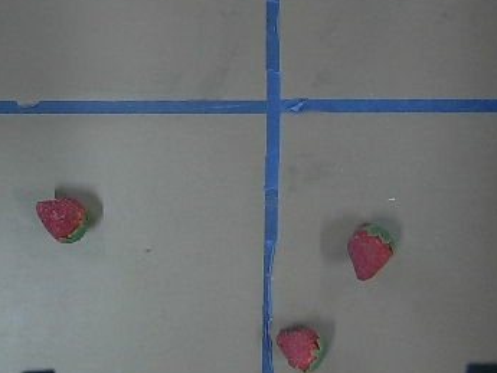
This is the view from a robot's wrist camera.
how wide the strawberry near x=65, y=218 is? (Unit: cm) Leave out the unit. 3.2
Estimate the distance from the camera to the strawberry near x=65, y=218. (Unit: cm) Leave out the unit. 47.8
